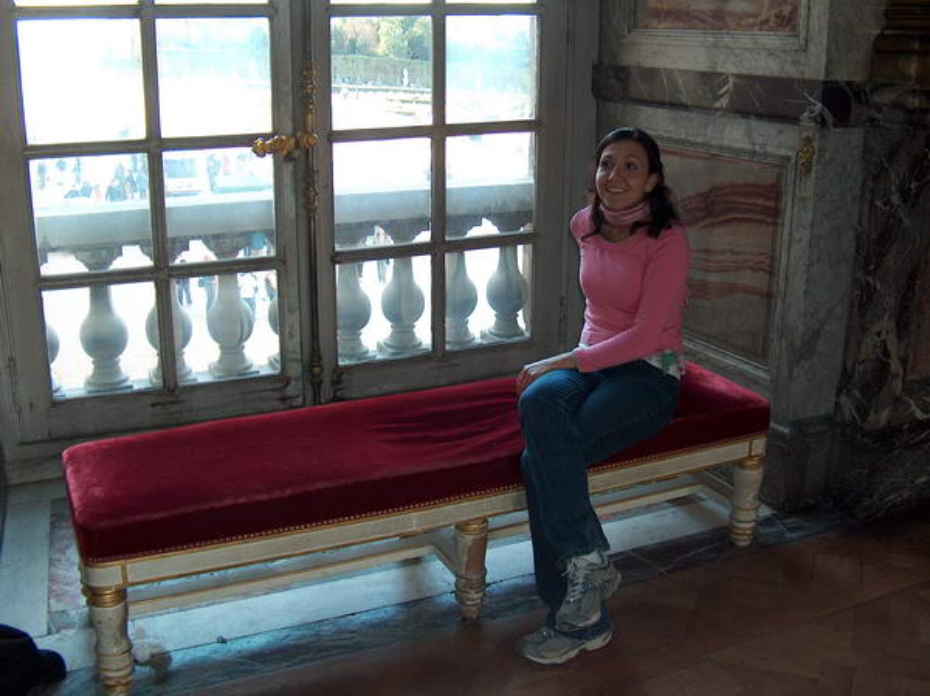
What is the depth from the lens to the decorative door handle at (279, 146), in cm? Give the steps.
Edges: (250, 149), (317, 141)
Physical size across the view ≈ 24.7 cm
Apparent size = √((317 − 250)² + (149 − 141)²) = 67 px
Focal length ≈ 990 px
Distance = focal length × physical size ÷ apparent size = 990 × 24.7 ÷ 67 = 365.0 cm
